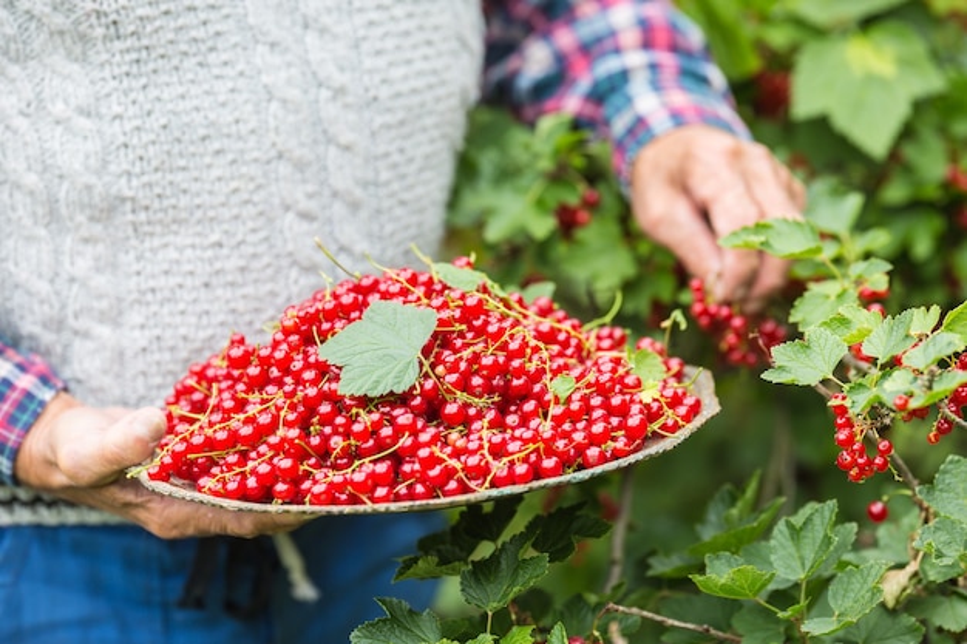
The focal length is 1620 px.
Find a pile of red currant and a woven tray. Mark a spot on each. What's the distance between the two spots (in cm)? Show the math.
Pile of red currant: pixel (430, 420), depth ≈ 103.5 cm
Woven tray: pixel (471, 498), depth ≈ 95.0 cm
Gap across the image ≈ 4.8 cm
Depth gap = 103.5 - 95.0 = 8.5 cm
Total distance = √(gap across the image² + depth gap²) = √(4.8² + 8.5²) = 9.8 cm
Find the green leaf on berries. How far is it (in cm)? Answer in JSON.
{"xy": [380, 348], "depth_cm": 100.3}
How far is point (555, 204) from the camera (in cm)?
151.9
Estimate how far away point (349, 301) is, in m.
1.066
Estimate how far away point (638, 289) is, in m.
1.519
